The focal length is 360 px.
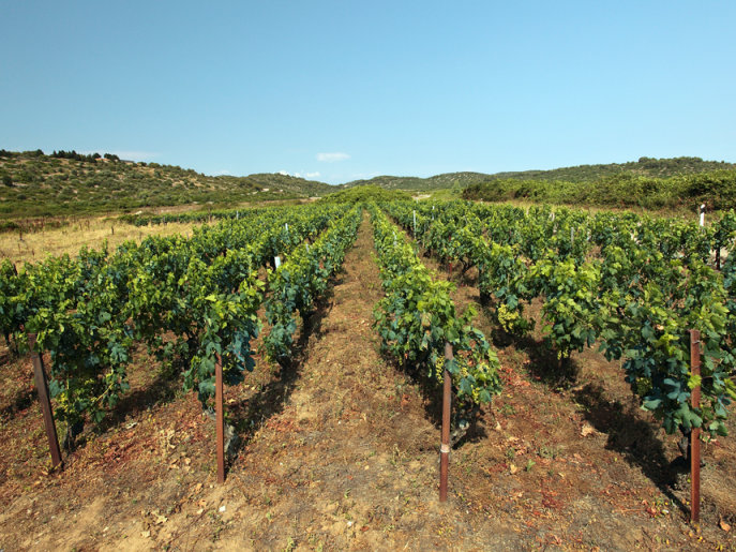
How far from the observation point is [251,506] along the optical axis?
385 centimetres

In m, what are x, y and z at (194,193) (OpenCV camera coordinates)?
(-33.02, -15.73, 70.32)

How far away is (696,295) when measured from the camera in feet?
19.0

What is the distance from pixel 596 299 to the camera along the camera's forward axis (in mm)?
5562

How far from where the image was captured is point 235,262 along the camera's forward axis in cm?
898

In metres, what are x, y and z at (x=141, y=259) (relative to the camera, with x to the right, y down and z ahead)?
(-6.35, -0.45, 10.41)

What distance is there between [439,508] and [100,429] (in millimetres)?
4728

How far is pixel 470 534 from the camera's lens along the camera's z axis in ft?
11.0

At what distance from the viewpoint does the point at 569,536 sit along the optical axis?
3.25m

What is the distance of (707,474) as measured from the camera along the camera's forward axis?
3.80 meters

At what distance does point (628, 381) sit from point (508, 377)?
2182mm

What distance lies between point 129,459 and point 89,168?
8758 centimetres

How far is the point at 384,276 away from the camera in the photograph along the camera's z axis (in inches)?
322

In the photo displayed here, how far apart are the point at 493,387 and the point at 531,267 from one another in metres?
3.12

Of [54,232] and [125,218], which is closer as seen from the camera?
[54,232]

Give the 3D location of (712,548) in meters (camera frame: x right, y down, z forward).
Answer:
(2.95, 2.33, 3.04)

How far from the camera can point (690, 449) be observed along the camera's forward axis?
3.61m

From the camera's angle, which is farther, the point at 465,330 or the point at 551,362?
the point at 551,362

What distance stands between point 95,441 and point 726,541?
7.07 meters

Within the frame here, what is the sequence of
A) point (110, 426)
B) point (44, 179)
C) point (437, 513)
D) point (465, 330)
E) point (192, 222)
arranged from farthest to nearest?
point (44, 179), point (192, 222), point (110, 426), point (465, 330), point (437, 513)

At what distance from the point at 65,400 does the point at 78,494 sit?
1.29 metres

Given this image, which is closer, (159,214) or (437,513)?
(437,513)

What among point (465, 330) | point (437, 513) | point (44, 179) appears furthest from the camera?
point (44, 179)
